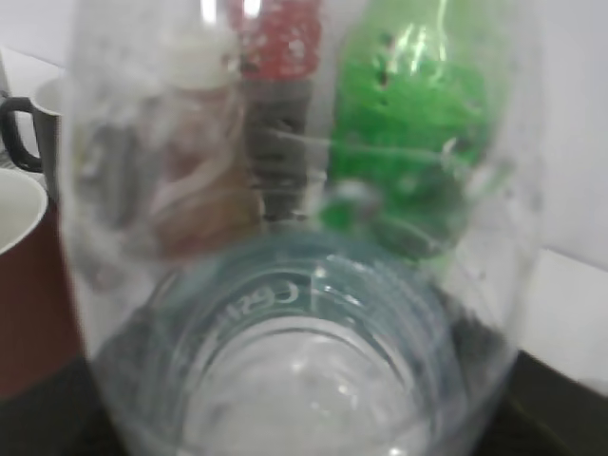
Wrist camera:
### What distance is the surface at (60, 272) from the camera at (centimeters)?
21.1 centimeters

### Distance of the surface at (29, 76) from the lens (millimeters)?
524 millimeters

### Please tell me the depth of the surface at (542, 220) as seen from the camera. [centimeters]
32.8 centimeters

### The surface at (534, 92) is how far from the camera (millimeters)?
289 millimeters

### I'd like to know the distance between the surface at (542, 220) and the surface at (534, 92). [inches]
3.6 inches

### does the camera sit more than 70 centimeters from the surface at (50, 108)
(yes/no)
no

